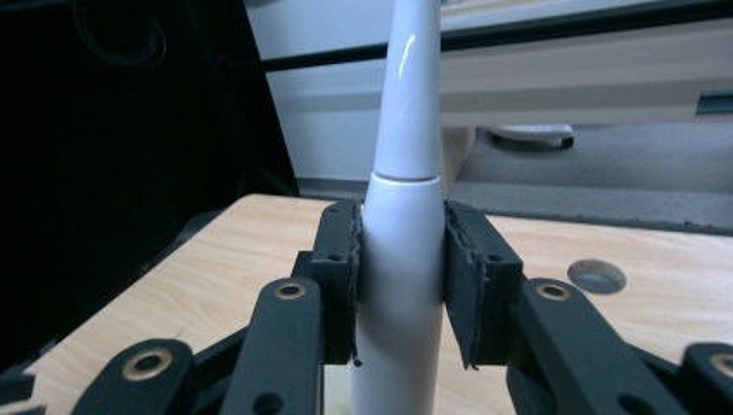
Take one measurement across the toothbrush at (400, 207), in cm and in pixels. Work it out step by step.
Actual size ≈ 1.9 cm
Opposite edges: (365, 205), (443, 211)
Size in pixels = sqrt((443 - 365)^2 + (211 - 205)^2) = 78 px
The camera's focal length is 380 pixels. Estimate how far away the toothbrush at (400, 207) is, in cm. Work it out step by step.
Depth = focal length * actual size / size in pixels = 380 * 1.9 / 78 = 9.3 cm
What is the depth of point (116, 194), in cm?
123.0
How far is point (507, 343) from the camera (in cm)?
7.6
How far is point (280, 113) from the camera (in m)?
1.70
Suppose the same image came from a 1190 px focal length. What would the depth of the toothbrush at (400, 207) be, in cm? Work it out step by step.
Depth = focal length * actual size / size in pixels = 1190 * 1.9 / 78 = 29.0 cm
